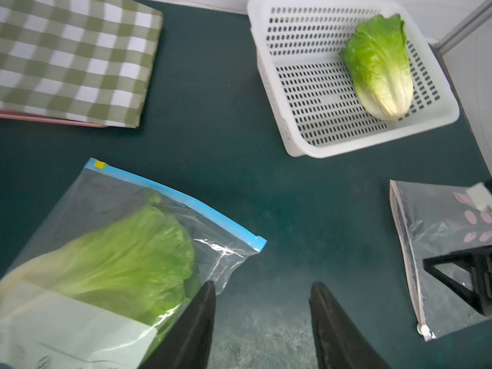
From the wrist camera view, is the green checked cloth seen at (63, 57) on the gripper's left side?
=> yes
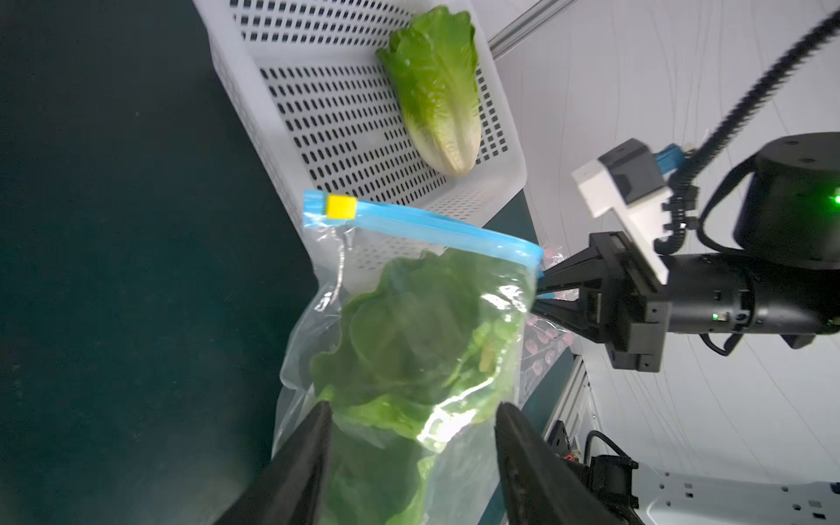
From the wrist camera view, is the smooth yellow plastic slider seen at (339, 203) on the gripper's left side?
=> yes
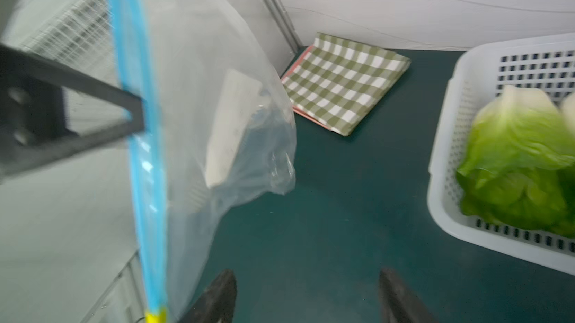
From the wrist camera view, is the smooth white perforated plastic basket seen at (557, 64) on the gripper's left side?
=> no
